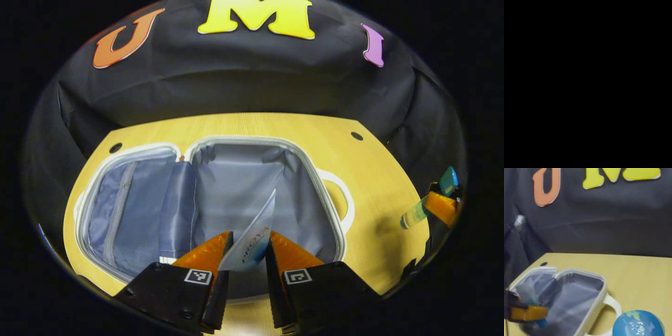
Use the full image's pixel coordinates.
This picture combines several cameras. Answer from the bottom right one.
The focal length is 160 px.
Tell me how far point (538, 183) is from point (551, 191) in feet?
0.465

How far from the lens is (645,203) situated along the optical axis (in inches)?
23.70

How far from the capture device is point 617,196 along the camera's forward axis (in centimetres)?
64.3

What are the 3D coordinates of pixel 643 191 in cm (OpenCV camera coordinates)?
(20.6, -29.8, 58.5)

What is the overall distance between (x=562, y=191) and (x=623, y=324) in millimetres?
815

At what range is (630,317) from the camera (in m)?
0.095

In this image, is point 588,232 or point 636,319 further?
point 588,232

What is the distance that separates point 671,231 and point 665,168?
0.316 meters

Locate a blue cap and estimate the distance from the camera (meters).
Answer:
(637,332), 0.083 meters

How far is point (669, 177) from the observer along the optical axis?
50.3 cm

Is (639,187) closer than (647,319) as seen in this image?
No

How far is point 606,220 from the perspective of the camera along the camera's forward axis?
72.2 centimetres

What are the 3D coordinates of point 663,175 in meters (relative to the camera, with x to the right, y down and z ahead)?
(0.263, -0.367, 0.512)

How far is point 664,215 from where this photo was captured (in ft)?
1.923

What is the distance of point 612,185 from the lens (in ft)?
2.087

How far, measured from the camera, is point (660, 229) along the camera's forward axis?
622mm

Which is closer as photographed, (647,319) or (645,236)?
(647,319)

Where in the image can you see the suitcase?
(599, 306)

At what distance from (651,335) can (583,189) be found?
0.748 metres
